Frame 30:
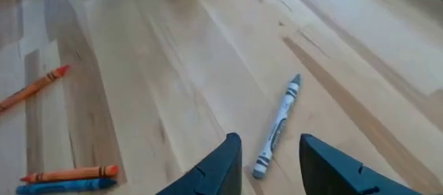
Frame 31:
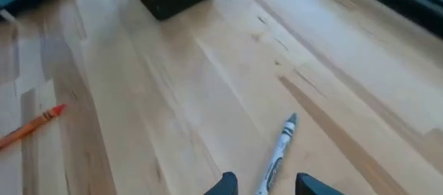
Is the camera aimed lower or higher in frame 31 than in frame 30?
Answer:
higher
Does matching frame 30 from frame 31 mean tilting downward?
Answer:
yes
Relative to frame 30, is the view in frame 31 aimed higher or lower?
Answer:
higher
